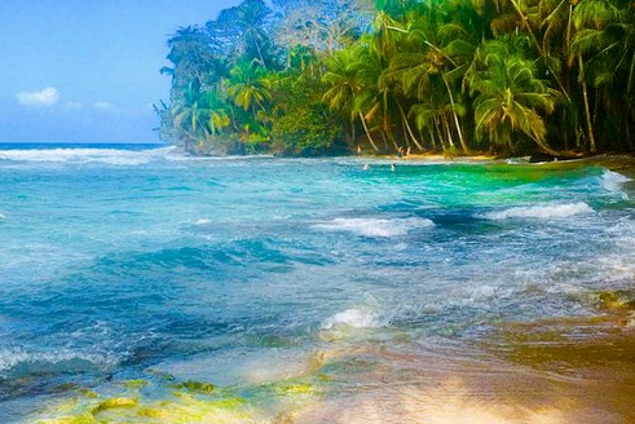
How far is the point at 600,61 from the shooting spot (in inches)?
1007

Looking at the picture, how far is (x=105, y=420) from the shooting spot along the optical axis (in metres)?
4.32

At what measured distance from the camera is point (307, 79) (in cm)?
4918

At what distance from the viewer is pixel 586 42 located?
26059 millimetres

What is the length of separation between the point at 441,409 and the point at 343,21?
58.3 m

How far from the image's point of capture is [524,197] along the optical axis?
18369mm

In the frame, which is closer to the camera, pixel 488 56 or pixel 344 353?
pixel 344 353

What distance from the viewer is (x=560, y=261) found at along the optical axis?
8.75 metres

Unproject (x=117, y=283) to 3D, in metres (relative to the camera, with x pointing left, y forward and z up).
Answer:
(2.83, 9.21, -1.02)

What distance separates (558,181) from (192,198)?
1239 cm

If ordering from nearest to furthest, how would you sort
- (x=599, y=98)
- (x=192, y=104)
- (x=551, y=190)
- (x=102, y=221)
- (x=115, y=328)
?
(x=115, y=328) → (x=102, y=221) → (x=551, y=190) → (x=599, y=98) → (x=192, y=104)

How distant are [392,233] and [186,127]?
212 ft

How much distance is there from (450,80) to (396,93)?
5.70 metres

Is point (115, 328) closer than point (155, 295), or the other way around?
point (115, 328)

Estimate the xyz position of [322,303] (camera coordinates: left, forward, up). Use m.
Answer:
(-0.06, 7.61, -1.08)

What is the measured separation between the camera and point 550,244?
10161 millimetres

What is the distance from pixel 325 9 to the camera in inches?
2540

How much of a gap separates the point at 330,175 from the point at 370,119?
14205mm

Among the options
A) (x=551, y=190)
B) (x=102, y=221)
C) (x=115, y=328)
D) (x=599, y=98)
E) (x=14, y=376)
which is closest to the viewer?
(x=14, y=376)

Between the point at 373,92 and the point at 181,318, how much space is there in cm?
3521

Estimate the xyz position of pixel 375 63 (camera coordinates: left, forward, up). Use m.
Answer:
(-3.63, 40.16, 9.18)

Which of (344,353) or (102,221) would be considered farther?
(102,221)

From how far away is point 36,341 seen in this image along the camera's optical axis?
21.6ft
